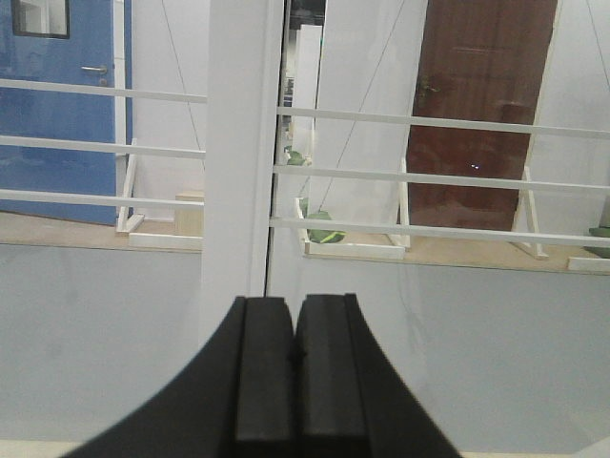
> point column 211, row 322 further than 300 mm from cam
yes
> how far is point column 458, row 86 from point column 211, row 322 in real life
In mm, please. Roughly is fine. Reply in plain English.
It's about 391 mm.
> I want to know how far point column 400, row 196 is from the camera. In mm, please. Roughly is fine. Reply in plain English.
Looks like 565 mm.
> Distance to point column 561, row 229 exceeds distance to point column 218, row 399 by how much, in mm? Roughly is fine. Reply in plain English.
Point column 561, row 229 is 481 mm farther back.
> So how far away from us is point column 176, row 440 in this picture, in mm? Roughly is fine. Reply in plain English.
Close to 67 mm.
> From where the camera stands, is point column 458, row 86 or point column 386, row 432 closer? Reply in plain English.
Point column 386, row 432 is closest.
